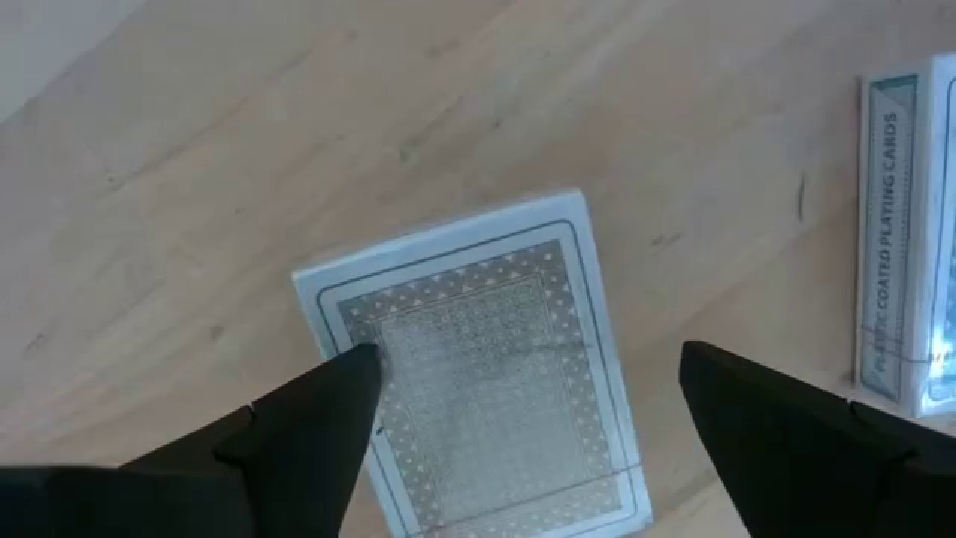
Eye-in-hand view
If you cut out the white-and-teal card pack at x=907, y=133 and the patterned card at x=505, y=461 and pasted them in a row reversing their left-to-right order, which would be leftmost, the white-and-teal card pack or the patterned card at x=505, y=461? The white-and-teal card pack
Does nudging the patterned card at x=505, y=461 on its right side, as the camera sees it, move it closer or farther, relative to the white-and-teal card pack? Farther
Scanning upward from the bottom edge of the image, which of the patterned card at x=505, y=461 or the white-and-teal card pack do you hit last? The white-and-teal card pack
